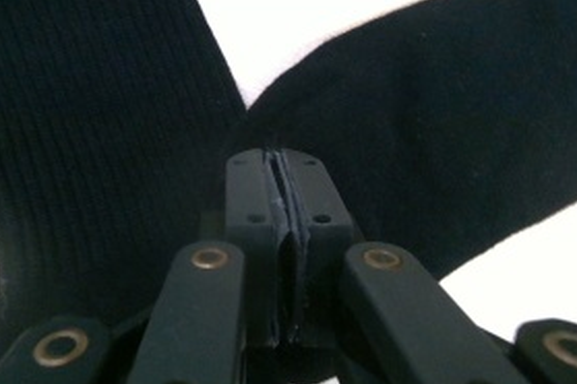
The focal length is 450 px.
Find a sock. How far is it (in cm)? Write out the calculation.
Location: (474, 110)
Edge pixels: (430, 0), (543, 216)
Apparent size = √((543 - 430)² + (216 - 0)²) = 244 px
Real size ≈ 7.5 cm
Distance = focal length × real size / apparent size = 450 × 7.5 / 244 = 13.8 cm
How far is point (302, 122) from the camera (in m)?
0.119
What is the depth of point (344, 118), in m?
0.122
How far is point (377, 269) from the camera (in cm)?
6.9
